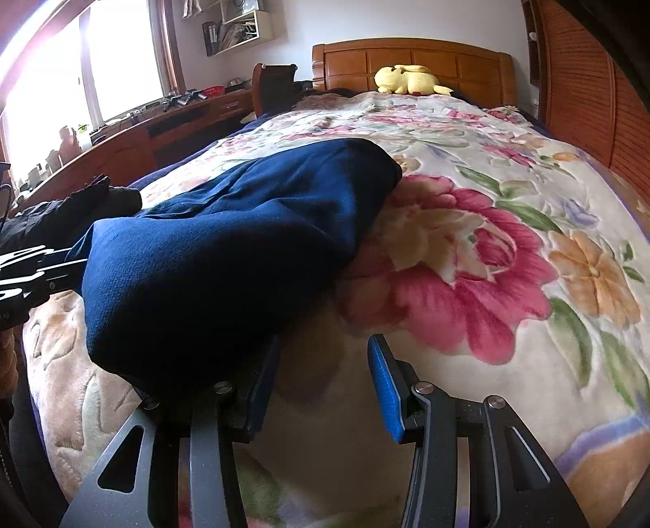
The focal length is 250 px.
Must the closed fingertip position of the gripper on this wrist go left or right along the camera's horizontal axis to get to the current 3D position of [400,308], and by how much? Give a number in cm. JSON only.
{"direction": "right", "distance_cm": 4.9}

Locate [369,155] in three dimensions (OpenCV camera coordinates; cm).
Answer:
(4.7, -13.1, 24.7)

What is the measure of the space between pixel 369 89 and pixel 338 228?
1.629 metres

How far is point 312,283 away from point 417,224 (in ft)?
0.444

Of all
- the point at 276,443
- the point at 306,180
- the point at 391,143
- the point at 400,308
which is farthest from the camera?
the point at 391,143

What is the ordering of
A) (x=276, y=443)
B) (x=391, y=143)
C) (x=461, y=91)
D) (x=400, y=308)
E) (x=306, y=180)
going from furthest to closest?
(x=461, y=91), (x=391, y=143), (x=306, y=180), (x=400, y=308), (x=276, y=443)

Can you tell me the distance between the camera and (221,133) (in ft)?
4.413

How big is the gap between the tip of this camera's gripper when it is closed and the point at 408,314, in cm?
6.1

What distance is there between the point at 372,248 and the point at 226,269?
0.437 feet

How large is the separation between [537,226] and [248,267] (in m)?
0.305

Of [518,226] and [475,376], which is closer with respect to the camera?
[475,376]

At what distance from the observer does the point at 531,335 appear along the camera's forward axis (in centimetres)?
12.7

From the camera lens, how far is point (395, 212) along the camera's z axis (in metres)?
0.250

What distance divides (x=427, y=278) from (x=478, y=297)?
43 mm

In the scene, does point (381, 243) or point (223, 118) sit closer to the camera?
point (381, 243)

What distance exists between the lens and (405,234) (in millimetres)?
219

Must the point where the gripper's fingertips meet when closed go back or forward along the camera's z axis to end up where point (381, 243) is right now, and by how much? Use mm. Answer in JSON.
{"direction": "forward", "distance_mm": 84}

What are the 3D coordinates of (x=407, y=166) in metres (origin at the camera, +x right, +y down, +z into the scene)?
(0.126, -0.169, 0.345)

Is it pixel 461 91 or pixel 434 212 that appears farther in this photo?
pixel 461 91

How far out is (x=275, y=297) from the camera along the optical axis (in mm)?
133

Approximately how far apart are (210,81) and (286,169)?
2.037 m

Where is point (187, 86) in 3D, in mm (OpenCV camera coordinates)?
(-1009, -1388, 1225)

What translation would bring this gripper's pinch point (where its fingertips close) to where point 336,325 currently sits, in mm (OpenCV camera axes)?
(6, -5, 28)

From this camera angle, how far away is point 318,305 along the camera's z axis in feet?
0.563

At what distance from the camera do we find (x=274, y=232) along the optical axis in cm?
13.4

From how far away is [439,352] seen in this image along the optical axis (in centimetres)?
13.4

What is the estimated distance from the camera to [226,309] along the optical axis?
0.109 meters
